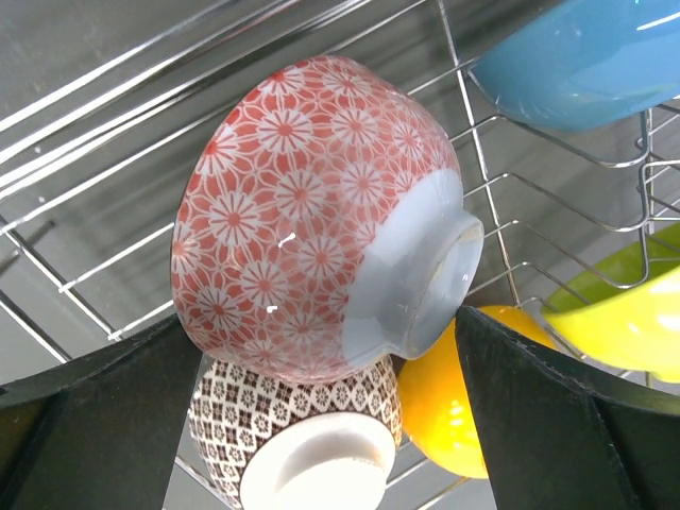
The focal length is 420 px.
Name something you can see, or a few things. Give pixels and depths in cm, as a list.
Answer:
- yellow-green bowl (616, 320): 19.3 cm
- blue bowl (574, 54): 13.3 cm
- pinkish-red bowl (309, 213): 10.4 cm
- upturned brown-lattice bowl (299, 426): 17.3 cm
- orange bowl (457, 415): 21.6 cm

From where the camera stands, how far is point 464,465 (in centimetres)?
22.6

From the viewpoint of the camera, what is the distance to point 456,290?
135 mm

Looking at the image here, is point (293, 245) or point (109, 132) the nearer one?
point (293, 245)

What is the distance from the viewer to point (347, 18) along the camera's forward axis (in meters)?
0.184

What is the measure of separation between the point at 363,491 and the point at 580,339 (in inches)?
5.35

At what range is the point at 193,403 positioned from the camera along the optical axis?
201 millimetres

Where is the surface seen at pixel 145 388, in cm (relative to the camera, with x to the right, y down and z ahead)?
(-4.9, 3.2, 10.3)

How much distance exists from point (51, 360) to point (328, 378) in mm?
163

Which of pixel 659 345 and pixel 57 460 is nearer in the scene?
pixel 57 460

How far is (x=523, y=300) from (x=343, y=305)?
21.9 cm

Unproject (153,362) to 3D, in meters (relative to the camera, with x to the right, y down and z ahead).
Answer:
(-0.048, 0.027, 0.107)

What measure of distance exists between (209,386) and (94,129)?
4.84 inches

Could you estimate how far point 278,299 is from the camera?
0.345 ft

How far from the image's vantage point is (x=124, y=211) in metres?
0.187

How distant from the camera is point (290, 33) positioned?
0.589ft

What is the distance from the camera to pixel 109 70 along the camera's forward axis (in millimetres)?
164

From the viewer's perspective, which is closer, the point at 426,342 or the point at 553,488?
the point at 553,488
